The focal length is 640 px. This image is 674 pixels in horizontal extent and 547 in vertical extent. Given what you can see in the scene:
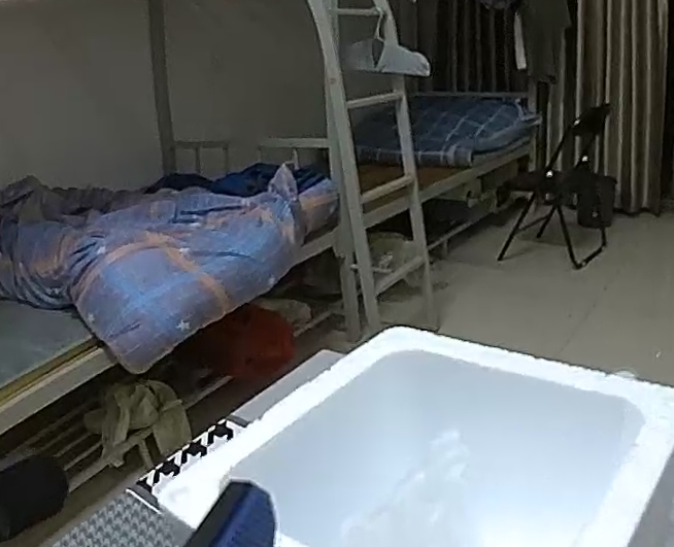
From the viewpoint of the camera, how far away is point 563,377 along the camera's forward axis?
28.9cm

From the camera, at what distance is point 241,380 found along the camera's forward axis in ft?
6.991

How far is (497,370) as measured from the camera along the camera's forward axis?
30.8cm

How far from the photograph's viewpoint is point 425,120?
3.553 meters

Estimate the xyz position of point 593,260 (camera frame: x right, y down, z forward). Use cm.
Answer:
(124.6, -7.5, 292.0)

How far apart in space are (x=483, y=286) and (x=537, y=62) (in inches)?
59.31

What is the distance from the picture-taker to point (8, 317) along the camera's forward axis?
1707 millimetres

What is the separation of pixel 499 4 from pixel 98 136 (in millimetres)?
1916

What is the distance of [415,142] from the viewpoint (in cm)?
333.1

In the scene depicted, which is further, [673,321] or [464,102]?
[464,102]

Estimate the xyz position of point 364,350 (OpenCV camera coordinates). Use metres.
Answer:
(0.015, 0.042, 0.342)

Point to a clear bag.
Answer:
(435, 491)

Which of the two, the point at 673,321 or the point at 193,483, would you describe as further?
the point at 673,321

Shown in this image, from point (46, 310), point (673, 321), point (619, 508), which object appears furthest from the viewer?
point (673, 321)

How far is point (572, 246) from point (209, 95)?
1946 millimetres

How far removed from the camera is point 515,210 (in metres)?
3.660

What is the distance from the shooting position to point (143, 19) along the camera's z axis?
8.287ft

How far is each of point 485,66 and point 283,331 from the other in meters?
2.619
